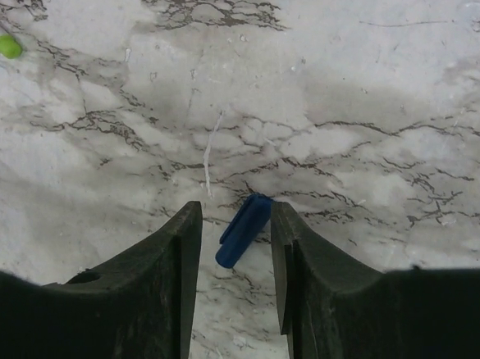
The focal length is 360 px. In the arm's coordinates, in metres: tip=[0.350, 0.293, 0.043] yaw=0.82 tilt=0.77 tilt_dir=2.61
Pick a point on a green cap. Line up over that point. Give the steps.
Green cap: at (6, 45)
Going straight down, the gripper lands at: (249, 195)
Gap right in the image ~ -0.125 m
Gap up in the image ~ 0.075 m
Image right, in the arm's axes = (cos(yaw), sin(yaw)) = (cos(0.82), sin(0.82)) = (0.682, 0.731)
Image up, in the arm's axes = (-sin(yaw), cos(yaw)) = (-0.731, 0.682)
Move = gap right * image right + gap up * image up = -0.125 * (0.682, 0.731) + 0.075 * (-0.731, 0.682) = (-0.140, -0.040) m
Target = tip + move = (0.350, 0.293) + (-0.140, -0.040) = (0.210, 0.253) m
Distance to move = sqrt((-0.140)**2 + (-0.040)**2) = 0.146 m
Lined up before the move (within 0.02 m)? 0.146 >= 0.02, so no
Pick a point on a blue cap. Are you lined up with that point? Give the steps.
Blue cap: at (252, 217)
Going straight down, the gripper lands at: (249, 195)
Gap right in the image ~ 0.002 m
Gap up in the image ~ -0.010 m
Image right, in the arm's axes = (cos(yaw), sin(yaw)) = (cos(0.82), sin(0.82)) = (0.682, 0.731)
Image up, in the arm's axes = (-sin(yaw), cos(yaw)) = (-0.731, 0.682)
Move = gap right * image right + gap up * image up = 0.002 * (0.682, 0.731) + (-0.010) * (-0.731, 0.682) = (0.009, -0.005) m
Target = tip + move = (0.350, 0.293) + (0.009, -0.005) = (0.359, 0.288) m
Distance to move = sqrt(0.009**2 + (-0.005)**2) = 0.010 m
Lined up (within 0.02 m)? 0.010 < 0.02, so yes
